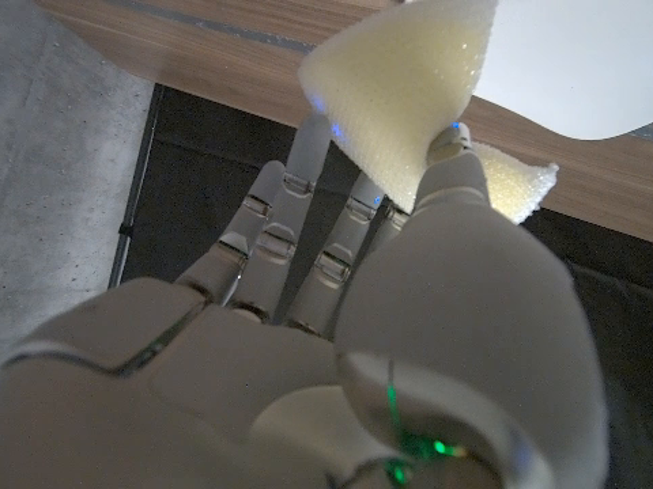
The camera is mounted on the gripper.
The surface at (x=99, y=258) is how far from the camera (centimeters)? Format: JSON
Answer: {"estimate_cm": 79.4}
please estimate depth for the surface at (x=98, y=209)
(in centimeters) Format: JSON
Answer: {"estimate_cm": 75.1}
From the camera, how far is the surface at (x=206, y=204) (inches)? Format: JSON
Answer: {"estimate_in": 27.0}
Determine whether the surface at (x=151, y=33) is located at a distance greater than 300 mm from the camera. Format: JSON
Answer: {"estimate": true}
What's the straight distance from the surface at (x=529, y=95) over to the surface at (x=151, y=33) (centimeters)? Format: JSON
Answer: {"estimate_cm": 52.0}
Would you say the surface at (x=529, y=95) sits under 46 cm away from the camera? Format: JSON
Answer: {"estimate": true}
